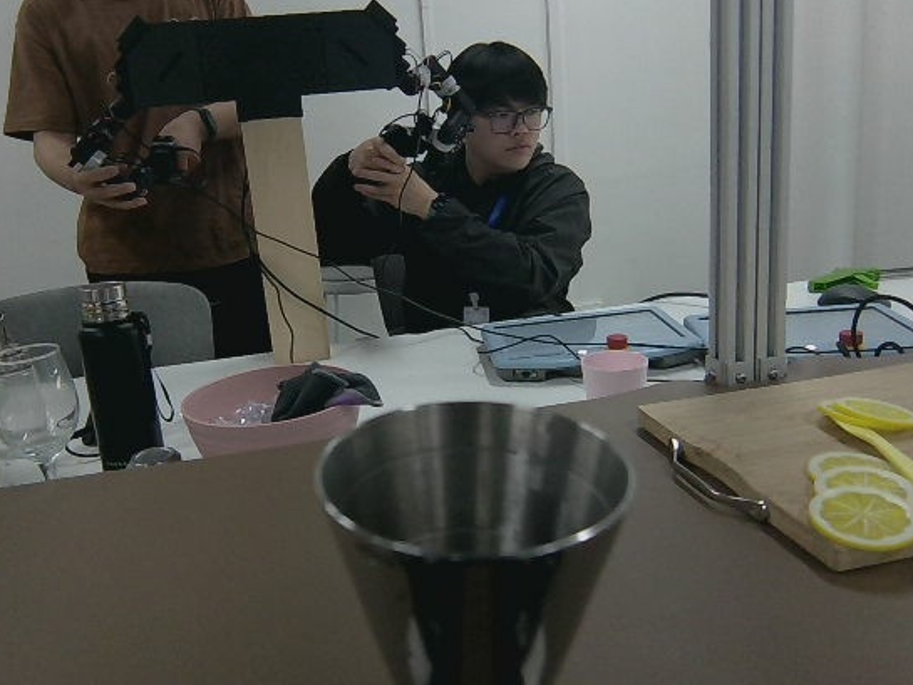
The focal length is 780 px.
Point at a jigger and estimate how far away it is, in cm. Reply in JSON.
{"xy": [473, 511], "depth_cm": 15.9}
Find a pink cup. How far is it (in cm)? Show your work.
Pixel: (612, 369)
Endpoints: (583, 376), (645, 369)
Span in the image = sqrt((645 - 583)**2 + (376 - 369)**2) = 62 px
Real span ~ 6.8 cm
Distance from the camera = focal length * real span / span in the image = 780 * 6.8 / 62 = 85.5 cm
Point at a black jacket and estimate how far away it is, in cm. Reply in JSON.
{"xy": [506, 238], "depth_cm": 145.5}
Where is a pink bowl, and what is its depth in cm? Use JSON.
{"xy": [220, 397], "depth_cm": 90.1}
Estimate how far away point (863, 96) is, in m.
2.677
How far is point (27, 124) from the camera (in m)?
1.575
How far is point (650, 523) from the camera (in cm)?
51.1
